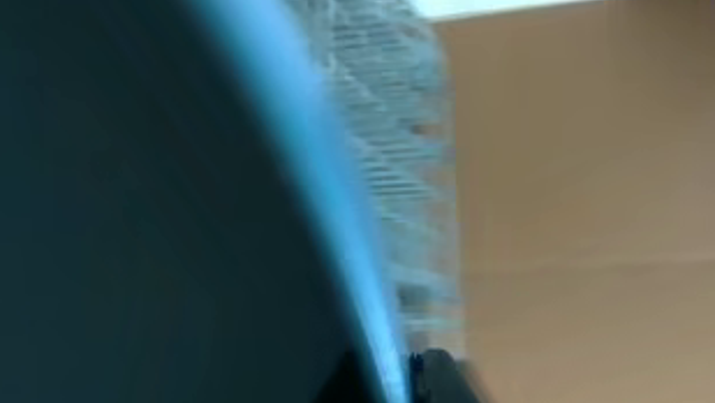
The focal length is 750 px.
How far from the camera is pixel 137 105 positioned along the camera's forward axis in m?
0.120

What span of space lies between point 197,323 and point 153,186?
0.024 meters

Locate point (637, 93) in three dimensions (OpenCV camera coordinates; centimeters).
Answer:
(43.7, -16.8, 114.3)

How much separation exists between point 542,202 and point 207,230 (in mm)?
1077

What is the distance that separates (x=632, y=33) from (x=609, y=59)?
56 mm

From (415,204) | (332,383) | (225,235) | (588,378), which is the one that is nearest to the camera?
(332,383)

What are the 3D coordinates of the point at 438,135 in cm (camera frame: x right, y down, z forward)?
(11.5, -9.4, 105.6)

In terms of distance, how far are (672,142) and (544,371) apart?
39.1 cm

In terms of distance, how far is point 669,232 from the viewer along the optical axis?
1.094 meters

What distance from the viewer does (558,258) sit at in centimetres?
113.1

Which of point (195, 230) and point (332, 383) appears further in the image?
point (195, 230)

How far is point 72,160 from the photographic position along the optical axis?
12.7 cm

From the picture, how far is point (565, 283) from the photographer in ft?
3.677

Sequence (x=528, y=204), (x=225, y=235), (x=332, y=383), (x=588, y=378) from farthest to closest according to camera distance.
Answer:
(x=528, y=204) → (x=588, y=378) → (x=225, y=235) → (x=332, y=383)

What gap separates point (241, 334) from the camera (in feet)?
0.411

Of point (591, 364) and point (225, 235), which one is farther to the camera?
point (591, 364)

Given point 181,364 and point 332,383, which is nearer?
point 332,383

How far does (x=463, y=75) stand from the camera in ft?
4.023

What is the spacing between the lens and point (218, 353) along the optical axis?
0.128 metres

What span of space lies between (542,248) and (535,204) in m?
0.068

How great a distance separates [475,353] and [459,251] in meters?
0.153

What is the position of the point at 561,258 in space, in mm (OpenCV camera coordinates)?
(306, 83, 1130)

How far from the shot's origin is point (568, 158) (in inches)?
45.47
